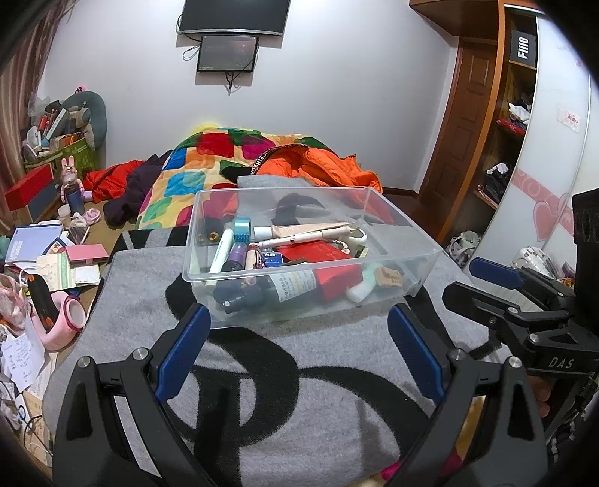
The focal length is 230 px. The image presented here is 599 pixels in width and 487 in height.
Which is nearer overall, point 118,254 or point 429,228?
point 118,254

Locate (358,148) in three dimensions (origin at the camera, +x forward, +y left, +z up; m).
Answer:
(1.942, -0.541, 0.857)

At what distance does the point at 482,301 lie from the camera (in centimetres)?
10.1

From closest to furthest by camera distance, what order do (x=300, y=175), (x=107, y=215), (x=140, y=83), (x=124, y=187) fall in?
(x=300, y=175), (x=107, y=215), (x=124, y=187), (x=140, y=83)

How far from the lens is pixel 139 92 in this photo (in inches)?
43.06

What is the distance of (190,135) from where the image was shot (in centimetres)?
147.0

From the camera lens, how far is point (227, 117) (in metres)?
1.475

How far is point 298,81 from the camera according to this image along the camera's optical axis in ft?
4.690

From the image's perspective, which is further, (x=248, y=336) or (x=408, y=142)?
(x=408, y=142)

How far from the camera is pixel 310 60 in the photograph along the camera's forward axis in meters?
1.331

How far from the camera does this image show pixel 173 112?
131.0 cm

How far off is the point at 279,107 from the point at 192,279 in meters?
1.746

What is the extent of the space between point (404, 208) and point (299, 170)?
1911 millimetres

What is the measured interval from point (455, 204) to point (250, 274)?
1.531 meters

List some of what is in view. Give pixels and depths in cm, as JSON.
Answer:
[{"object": "grey blanket", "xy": [299, 393], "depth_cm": 15.3}]

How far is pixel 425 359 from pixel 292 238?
9.40 inches

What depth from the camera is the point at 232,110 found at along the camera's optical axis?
1455 millimetres

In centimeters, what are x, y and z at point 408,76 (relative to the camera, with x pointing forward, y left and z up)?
(153.0, -99.9, 152.3)
